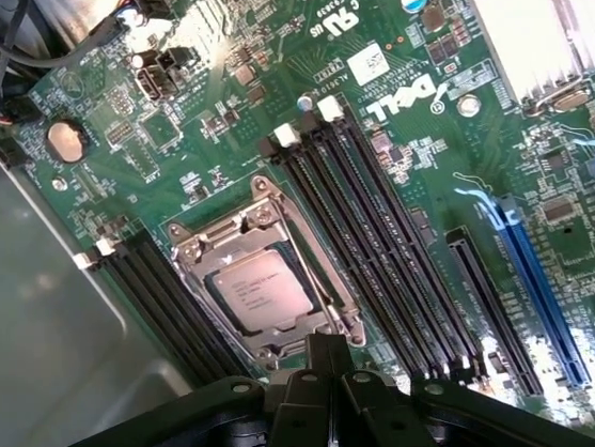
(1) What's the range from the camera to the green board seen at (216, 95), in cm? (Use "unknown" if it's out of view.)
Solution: 18.3 centimeters
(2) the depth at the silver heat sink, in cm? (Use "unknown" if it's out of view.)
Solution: 13.8 centimeters
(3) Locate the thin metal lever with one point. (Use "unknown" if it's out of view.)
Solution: (317, 287)
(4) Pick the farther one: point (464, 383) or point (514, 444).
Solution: point (464, 383)
